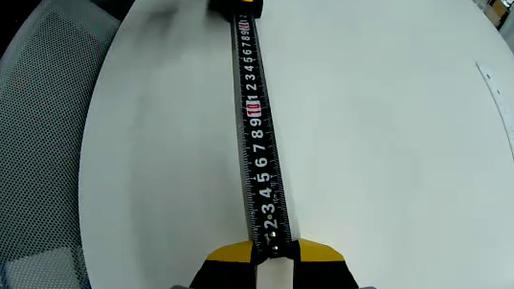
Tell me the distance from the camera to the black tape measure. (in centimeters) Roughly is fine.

Approx. 12cm.

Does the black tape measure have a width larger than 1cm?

Yes.

